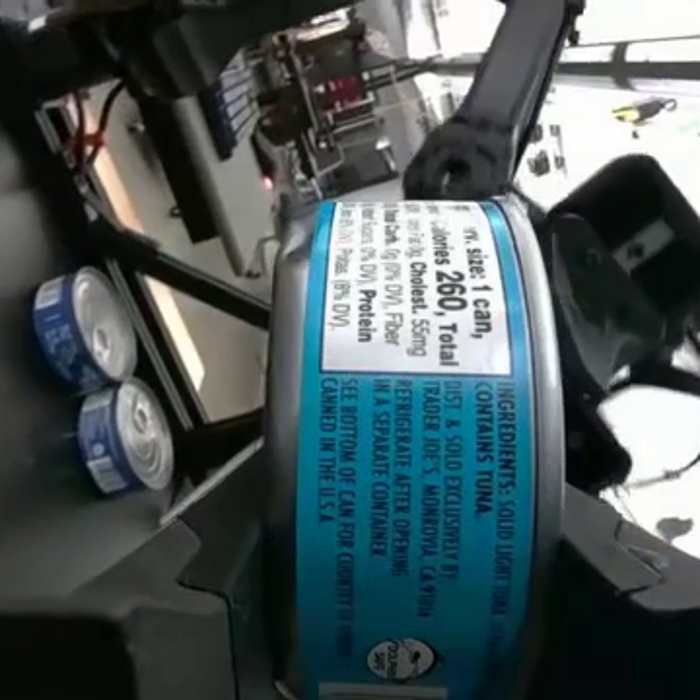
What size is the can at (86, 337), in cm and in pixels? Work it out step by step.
True size ≈ 8.1 cm
Endpoints: (64, 276), (105, 386)
Size in pixels = √((105 − 64)² + (386 − 276)²) = 117 px
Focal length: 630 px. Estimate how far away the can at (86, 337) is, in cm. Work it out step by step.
Depth = focal length × true size ÷ size in pixels = 630 × 8.1 ÷ 117 = 43.6 cm
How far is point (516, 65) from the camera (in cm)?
37.2
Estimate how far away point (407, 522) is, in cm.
7.1
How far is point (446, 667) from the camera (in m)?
0.075
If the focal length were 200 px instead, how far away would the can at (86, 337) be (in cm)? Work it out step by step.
Depth = focal length × true size ÷ size in pixels = 200 × 8.1 ÷ 117 = 13.8 cm
